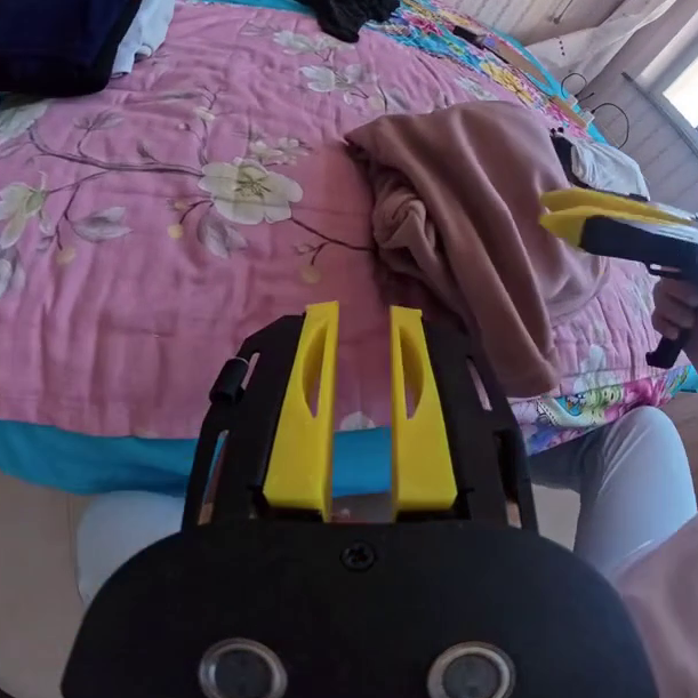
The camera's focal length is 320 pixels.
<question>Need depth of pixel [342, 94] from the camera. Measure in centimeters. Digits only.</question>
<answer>42.2</answer>
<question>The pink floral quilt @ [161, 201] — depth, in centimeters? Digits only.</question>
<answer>26.4</answer>
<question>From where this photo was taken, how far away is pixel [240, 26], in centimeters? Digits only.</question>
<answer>40.6</answer>
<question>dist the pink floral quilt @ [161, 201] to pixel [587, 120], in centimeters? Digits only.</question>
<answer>157.6</answer>
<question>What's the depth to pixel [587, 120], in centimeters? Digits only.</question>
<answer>88.7</answer>
